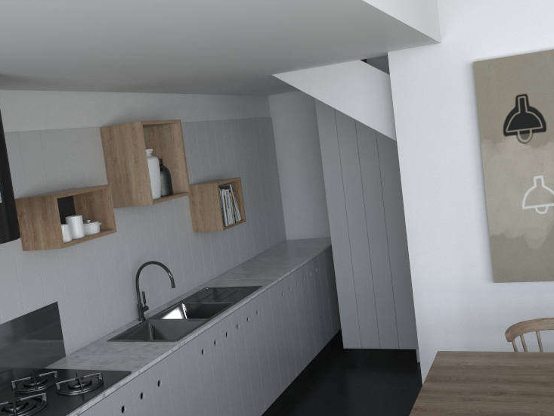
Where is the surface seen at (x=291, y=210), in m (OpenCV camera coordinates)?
(0.14, 0.03, 6.44)

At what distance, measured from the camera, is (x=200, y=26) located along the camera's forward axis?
223 cm

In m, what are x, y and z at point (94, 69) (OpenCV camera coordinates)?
(-0.81, -0.61, 2.92)

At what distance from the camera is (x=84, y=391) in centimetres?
290

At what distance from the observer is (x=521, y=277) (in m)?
3.70

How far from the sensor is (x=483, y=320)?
3863mm

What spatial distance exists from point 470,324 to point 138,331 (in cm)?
193

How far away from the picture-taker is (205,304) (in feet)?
14.2

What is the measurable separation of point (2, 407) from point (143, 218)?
168 cm

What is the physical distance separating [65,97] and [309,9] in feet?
6.39

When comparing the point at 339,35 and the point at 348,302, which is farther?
the point at 348,302

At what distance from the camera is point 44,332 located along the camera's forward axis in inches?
132

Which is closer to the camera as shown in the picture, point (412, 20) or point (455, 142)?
point (412, 20)

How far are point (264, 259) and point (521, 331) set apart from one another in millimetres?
2906

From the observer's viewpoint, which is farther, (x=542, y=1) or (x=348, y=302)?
(x=348, y=302)

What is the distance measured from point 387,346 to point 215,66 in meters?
2.91

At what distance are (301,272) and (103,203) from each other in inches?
80.8

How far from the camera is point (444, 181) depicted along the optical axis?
3833 millimetres

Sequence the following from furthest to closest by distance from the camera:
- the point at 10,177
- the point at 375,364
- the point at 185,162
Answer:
the point at 375,364, the point at 185,162, the point at 10,177

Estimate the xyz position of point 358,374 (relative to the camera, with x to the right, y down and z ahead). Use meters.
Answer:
(0.63, 1.28, 5.20)

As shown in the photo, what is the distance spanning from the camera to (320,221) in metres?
6.35

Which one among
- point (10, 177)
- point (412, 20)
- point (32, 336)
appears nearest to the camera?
point (10, 177)

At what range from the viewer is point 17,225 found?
8.94 ft
